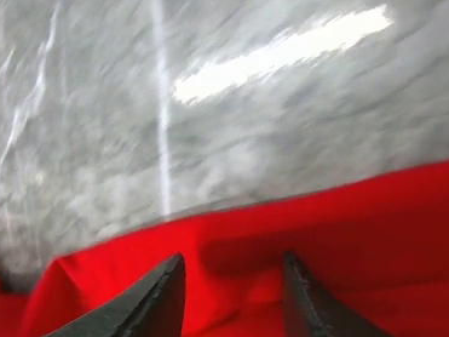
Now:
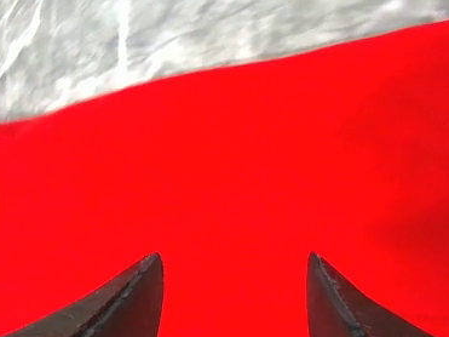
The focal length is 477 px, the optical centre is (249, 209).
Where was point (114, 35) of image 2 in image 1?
[151, 120]
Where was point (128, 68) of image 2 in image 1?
[173, 173]
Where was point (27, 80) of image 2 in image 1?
[40, 162]
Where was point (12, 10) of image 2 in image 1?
[10, 62]
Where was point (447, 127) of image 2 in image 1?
out of view
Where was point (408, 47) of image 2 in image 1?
out of view
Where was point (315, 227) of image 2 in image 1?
out of view
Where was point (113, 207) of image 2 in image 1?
out of view
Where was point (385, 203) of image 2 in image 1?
out of view
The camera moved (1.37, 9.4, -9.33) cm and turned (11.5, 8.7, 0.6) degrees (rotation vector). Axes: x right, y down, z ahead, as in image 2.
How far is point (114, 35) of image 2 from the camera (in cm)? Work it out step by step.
In image 1: (151, 120)
Lens distortion: small
Without the rotation = (151, 120) rotated by (-11.5, -8.7, -0.6) degrees = (74, 217)
Shift in y = 217 − 35 = 182 px
Pixels from centre = 217 − 209 = 8 px
Depth = (focal length × move down − pixels from centre × move ahead) ÷ shift = (477 × 9.4 − 8 × (-9.33)) ÷ 182 = (4483.8 − (-74.64)) ÷ 182 = 4558.44 ÷ 182 = 25.0 cm
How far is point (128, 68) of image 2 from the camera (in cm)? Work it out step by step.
In image 1: (173, 173)
Lens distortion: small
Without the rotation = (173, 173) rotated by (-11.5, -8.7, -0.6) degrees = (96, 271)
Shift in y = 271 − 68 = 203 px
Pixels from centre = 271 − 209 = 62 px
Depth = (focal length × move down − pixels from centre × move ahead) ÷ shift = (477 × 9.4 − 62 × (-9.33)) ÷ 203 = (4483.8 − (-578.46)) ÷ 203 = 5062.26 ÷ 203 = 24.9 cm
